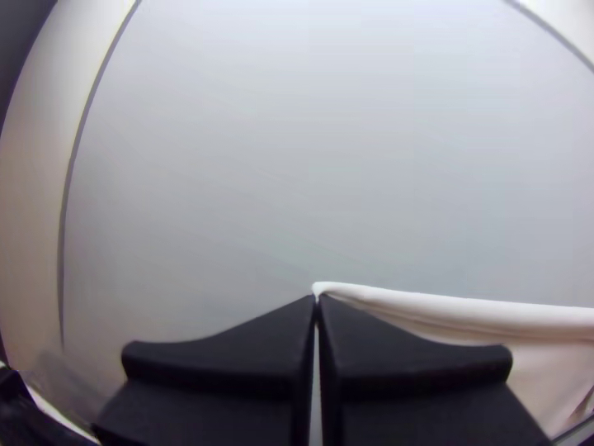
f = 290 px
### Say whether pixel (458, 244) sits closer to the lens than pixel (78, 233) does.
yes

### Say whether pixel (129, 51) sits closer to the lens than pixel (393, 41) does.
no

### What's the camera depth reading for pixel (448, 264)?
464 millimeters

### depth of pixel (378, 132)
459 millimeters

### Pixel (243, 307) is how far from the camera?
509 millimeters

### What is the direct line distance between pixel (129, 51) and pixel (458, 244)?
837 millimeters

